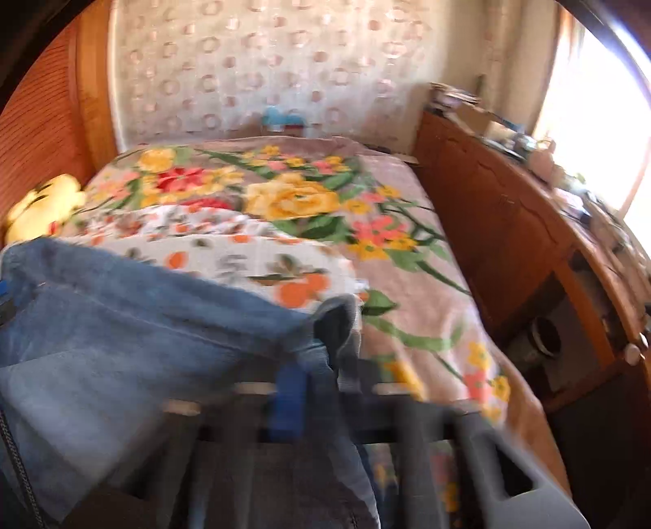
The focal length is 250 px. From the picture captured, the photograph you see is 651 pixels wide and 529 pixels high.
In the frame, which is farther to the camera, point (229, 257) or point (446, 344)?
point (446, 344)

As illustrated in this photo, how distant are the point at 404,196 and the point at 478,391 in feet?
2.279

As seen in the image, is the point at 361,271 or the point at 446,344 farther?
the point at 361,271

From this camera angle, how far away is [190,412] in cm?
6.5

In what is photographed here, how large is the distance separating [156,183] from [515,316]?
1.544 metres

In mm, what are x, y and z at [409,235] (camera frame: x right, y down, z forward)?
(244, -130, 706)

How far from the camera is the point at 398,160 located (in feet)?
3.613

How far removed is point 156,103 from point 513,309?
2.520 meters

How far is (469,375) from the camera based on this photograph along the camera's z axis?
16.27 inches

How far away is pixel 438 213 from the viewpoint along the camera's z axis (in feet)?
4.881

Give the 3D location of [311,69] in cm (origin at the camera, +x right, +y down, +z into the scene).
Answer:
(-8.6, -139.6, 127.8)

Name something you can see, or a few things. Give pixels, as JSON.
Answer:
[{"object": "pants", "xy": [338, 322]}]

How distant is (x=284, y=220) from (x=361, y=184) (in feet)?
1.201

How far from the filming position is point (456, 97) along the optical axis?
1.180m

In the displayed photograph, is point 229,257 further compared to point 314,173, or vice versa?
point 314,173

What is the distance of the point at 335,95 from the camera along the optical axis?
1418 millimetres

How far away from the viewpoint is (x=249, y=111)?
1.457m

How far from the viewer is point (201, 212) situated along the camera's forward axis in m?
0.601
